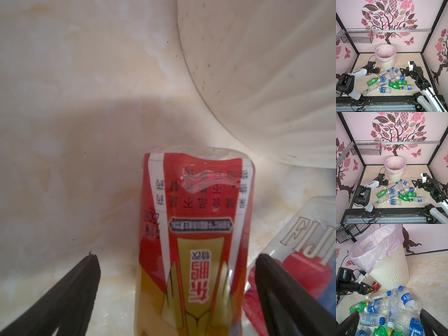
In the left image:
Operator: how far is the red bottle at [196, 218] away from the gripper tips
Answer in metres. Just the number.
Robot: 0.033
